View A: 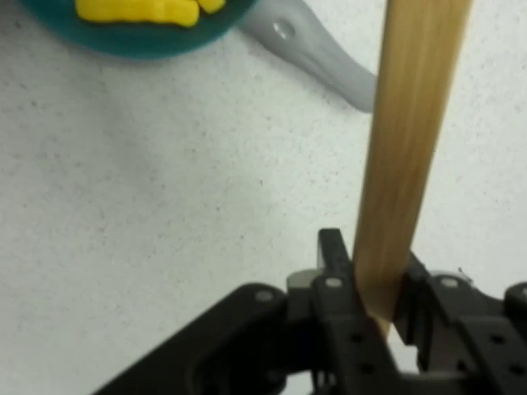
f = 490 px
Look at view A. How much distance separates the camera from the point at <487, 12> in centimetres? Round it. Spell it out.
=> Twenty-seven centimetres
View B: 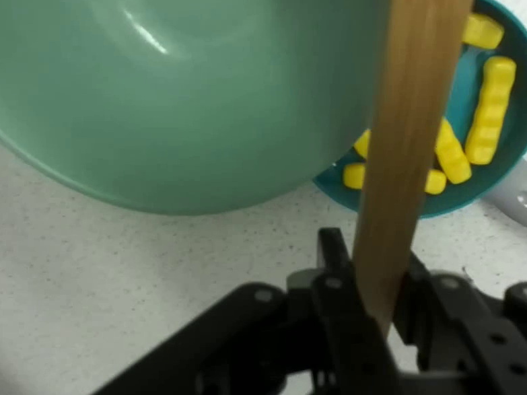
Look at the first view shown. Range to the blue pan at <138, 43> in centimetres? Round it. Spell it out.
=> Twenty-two centimetres
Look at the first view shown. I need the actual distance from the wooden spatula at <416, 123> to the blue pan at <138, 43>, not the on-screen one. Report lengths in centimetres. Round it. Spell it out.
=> Sixteen centimetres
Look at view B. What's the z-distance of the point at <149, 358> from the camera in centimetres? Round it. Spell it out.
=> Ten centimetres
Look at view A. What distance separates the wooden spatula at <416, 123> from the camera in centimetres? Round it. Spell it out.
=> Ten centimetres
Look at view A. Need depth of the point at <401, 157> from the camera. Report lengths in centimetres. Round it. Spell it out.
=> Eleven centimetres
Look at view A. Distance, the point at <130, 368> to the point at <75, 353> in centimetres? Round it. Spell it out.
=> Thirty-five centimetres
